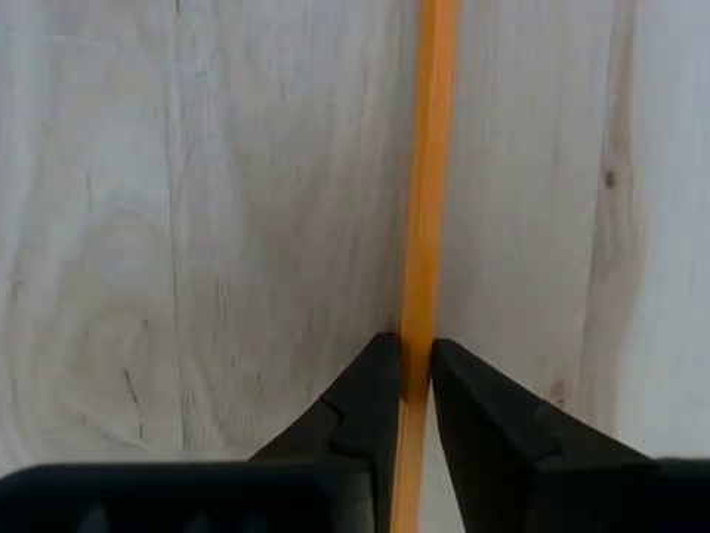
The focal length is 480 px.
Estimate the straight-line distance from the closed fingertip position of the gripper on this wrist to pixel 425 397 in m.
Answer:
0.01

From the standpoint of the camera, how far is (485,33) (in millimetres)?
85

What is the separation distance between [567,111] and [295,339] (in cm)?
6.9

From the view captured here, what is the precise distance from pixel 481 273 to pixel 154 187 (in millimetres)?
65

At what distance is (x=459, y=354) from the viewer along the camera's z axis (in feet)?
0.31

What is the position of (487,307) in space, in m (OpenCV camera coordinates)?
(0.028, 0.009, 0.101)

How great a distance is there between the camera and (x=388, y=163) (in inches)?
3.55

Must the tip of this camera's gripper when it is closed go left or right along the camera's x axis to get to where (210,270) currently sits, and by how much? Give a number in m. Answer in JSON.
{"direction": "left", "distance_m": 0.040}

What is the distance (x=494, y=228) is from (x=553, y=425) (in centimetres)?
4.3

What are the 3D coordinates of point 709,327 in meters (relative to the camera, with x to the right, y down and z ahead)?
(0.082, 0.014, 0.109)

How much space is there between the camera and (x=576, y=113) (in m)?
0.09

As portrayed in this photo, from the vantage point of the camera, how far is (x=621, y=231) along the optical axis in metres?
0.10

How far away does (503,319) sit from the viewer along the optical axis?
0.10 m

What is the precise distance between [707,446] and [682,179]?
7.0 cm

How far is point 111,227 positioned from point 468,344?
7.4 centimetres

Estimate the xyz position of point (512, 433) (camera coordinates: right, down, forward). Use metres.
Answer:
(0.021, 0.022, 0.063)

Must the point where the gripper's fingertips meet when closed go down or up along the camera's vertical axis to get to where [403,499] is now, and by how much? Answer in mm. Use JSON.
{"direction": "down", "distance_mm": 30}

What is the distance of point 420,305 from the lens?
94 millimetres

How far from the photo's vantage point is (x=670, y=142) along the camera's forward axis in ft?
0.31

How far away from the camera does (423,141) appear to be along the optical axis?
0.09 meters

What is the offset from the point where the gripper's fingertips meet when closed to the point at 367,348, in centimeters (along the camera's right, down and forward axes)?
(-1.0, -0.3, -1.1)

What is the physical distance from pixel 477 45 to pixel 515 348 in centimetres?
6.2
